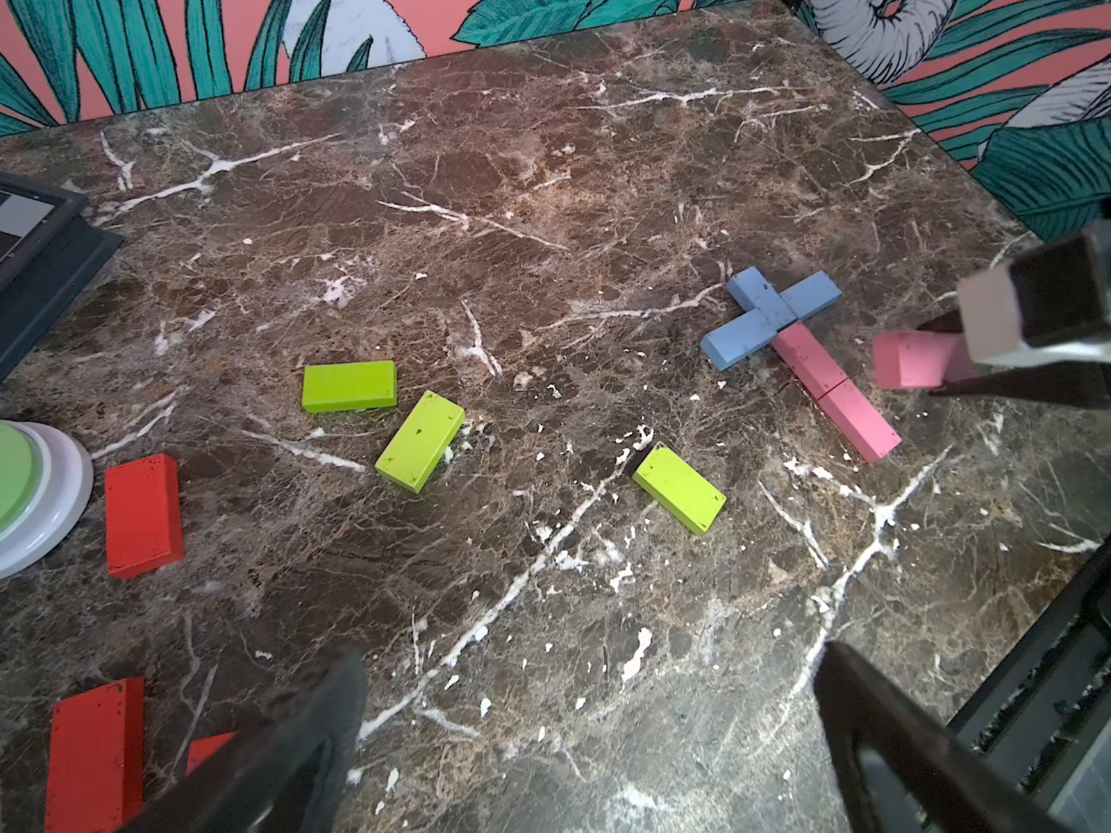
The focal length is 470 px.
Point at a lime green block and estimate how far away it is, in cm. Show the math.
Position in the image: (671, 481)
Edges: (645, 459), (714, 519)
Size in the image = √((714 − 645)² + (519 − 459)²) = 91 px
True size ≈ 6.0 cm
Depth = focal length × true size / size in the image = 470 × 6.0 / 91 = 31.0 cm
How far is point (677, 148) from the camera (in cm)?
50.5
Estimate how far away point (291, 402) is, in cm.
32.4
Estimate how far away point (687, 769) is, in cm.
27.0
